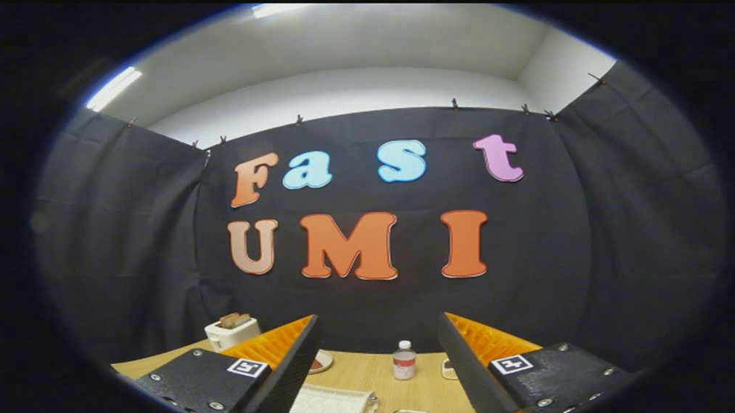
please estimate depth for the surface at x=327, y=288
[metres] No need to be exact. The surface at x=327, y=288 sits about 0.80 metres away.
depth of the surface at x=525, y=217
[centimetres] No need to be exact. Maybe 74 centimetres.
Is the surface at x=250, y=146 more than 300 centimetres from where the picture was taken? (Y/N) N
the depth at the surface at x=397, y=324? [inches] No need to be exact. The surface at x=397, y=324 sits about 28 inches away.
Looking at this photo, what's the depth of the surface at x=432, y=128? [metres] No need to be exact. Maybe 0.93 metres.
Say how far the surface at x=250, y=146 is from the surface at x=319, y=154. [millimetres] roughly 415 millimetres
